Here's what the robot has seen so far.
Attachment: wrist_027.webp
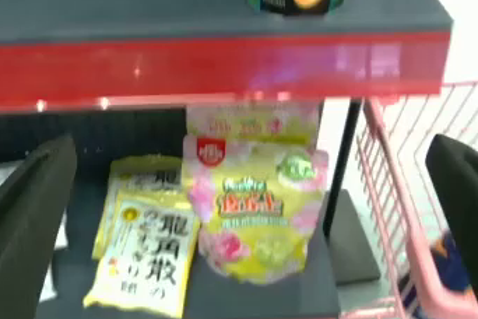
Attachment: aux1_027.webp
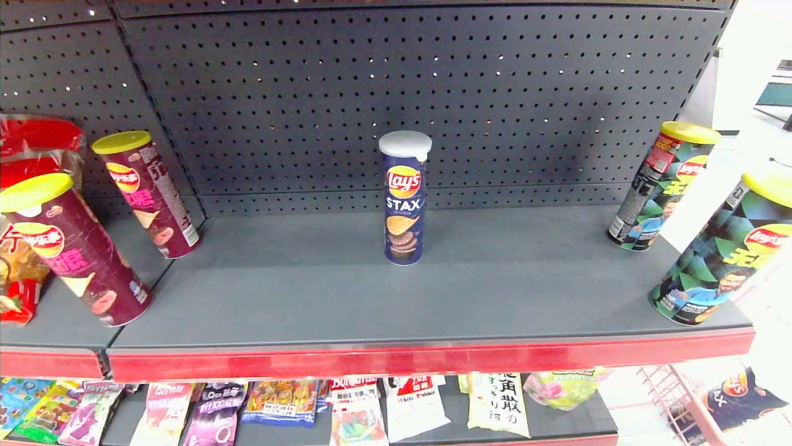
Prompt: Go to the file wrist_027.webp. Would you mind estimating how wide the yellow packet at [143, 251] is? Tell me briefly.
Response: The yellow packet at [143, 251] has a width of 11.8 cm.

